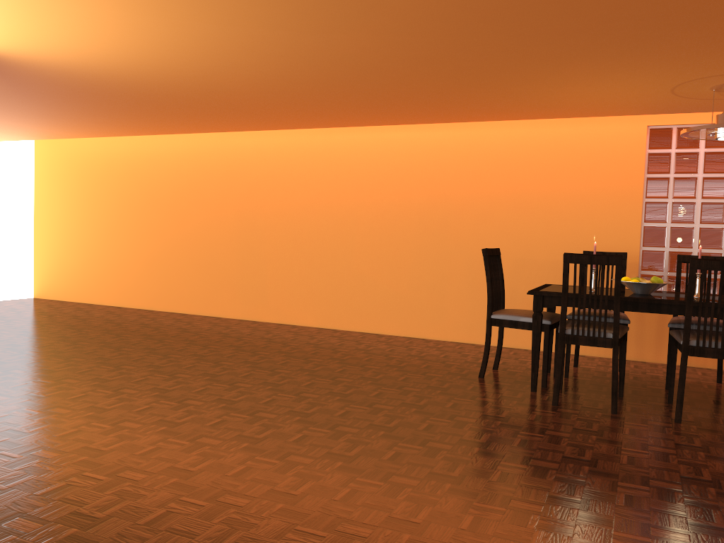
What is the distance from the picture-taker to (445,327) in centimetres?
521

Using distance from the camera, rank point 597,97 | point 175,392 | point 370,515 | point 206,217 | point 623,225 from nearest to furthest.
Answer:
point 370,515 < point 175,392 < point 597,97 < point 623,225 < point 206,217

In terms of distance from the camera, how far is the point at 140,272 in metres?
6.53

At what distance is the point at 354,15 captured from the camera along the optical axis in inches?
96.9

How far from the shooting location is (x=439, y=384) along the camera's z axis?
3.66m

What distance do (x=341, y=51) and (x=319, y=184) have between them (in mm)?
2706

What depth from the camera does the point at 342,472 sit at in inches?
88.7

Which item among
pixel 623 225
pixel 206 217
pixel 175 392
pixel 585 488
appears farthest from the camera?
pixel 206 217

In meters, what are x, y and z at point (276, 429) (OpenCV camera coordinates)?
(-0.37, 0.68, 2.72)

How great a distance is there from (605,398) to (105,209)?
5.37 metres

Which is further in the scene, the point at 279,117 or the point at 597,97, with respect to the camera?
the point at 279,117

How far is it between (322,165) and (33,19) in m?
3.14

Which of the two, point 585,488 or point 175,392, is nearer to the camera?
point 585,488

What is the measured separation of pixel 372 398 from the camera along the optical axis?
10.8 feet

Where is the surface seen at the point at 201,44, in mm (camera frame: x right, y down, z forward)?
(-749, -1058, 2918)

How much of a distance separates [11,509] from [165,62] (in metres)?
2.27

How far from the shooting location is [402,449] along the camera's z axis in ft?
8.28

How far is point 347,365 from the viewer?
4.09m

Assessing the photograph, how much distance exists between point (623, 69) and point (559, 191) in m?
1.76

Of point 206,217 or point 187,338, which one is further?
point 206,217

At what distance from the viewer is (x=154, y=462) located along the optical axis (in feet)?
7.52

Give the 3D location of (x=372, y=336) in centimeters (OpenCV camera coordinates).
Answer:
(9, 55, 532)

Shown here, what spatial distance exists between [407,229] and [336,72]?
84.7 inches
